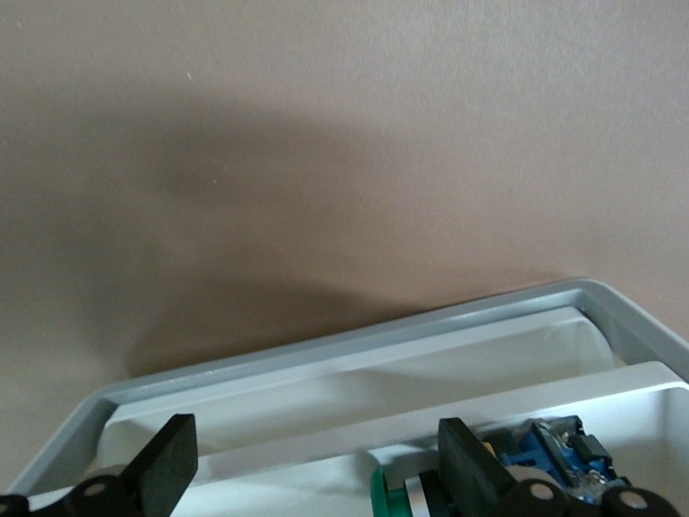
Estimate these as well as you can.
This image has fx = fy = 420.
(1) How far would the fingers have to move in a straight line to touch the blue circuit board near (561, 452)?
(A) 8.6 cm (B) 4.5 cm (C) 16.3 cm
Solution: A
